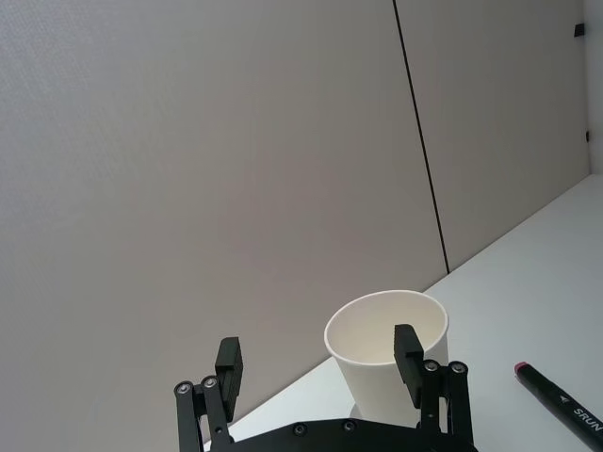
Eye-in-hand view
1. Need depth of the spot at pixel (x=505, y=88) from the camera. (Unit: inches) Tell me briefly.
The estimated depth of the spot at pixel (x=505, y=88) from the camera is 21.3 in.
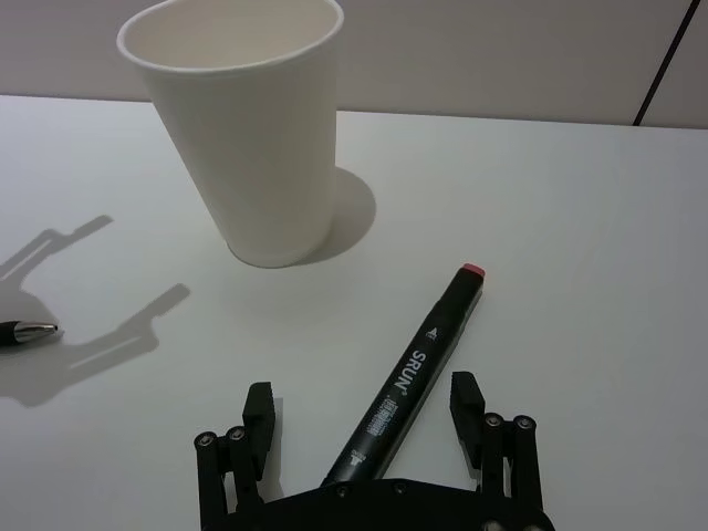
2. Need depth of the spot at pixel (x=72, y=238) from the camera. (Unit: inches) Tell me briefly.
The estimated depth of the spot at pixel (x=72, y=238) from the camera is 10.2 in.
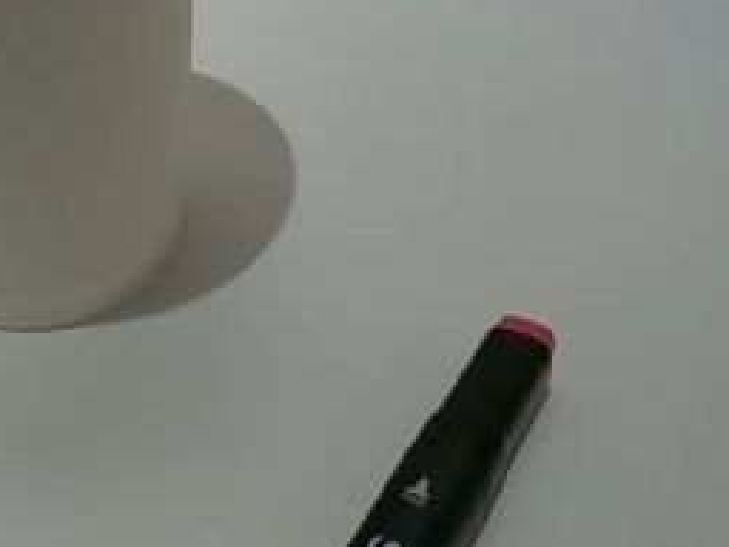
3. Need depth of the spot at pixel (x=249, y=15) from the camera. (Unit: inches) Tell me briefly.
The estimated depth of the spot at pixel (x=249, y=15) from the camera is 12.6 in.
